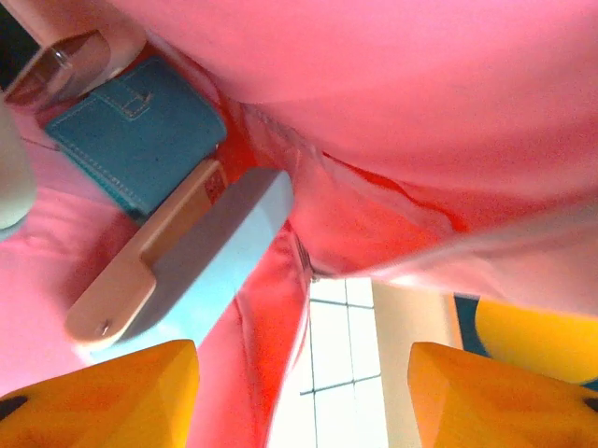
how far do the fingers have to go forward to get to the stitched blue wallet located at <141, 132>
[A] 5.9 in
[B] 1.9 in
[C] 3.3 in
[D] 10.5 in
[A]
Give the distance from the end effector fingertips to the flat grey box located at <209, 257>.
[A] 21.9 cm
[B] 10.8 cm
[B]
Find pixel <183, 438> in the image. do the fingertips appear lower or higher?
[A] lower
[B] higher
[B]
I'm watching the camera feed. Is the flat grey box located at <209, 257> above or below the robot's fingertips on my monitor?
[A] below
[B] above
[B]
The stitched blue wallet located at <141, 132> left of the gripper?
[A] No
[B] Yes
[B]
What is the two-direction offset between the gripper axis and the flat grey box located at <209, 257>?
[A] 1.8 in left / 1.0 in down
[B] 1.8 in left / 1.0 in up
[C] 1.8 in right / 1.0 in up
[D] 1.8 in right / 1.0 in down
[A]
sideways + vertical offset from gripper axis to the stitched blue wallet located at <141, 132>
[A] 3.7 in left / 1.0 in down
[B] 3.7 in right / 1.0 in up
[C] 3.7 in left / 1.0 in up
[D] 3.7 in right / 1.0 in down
[C]
